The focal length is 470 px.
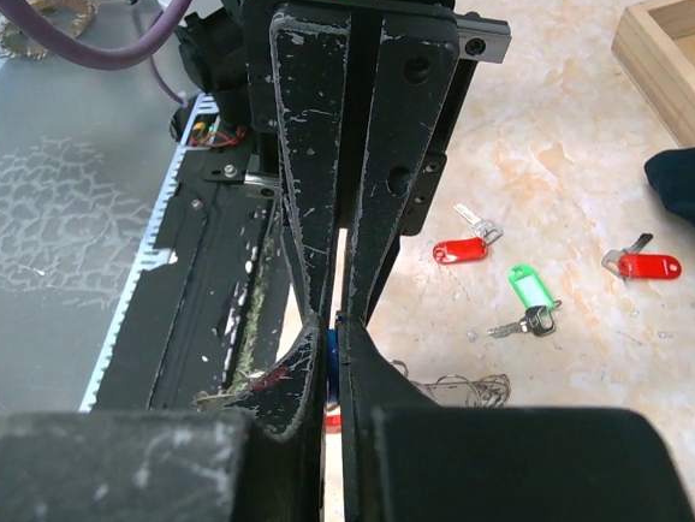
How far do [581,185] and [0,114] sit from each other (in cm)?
72.5

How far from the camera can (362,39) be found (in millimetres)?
127

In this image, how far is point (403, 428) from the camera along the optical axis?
0.111ft

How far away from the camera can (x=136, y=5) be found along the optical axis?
709 millimetres

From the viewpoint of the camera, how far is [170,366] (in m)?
0.416

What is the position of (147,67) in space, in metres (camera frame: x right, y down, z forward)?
(-0.270, -0.260, 0.631)

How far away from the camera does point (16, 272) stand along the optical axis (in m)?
0.495

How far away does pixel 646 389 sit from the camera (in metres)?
0.345

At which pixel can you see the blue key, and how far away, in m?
(331, 353), 0.108 m

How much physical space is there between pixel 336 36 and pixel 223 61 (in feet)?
1.184

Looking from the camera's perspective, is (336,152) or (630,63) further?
(630,63)

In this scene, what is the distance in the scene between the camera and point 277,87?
5.06 inches

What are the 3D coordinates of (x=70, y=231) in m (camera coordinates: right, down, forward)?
(-0.301, -0.032, 0.509)

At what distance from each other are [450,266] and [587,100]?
0.793ft

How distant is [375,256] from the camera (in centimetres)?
15.2

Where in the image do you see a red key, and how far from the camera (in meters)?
[459,251], 0.420 meters

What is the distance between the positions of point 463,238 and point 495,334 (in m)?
0.095

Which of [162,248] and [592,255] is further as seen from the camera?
[162,248]

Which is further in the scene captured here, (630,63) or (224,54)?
(630,63)
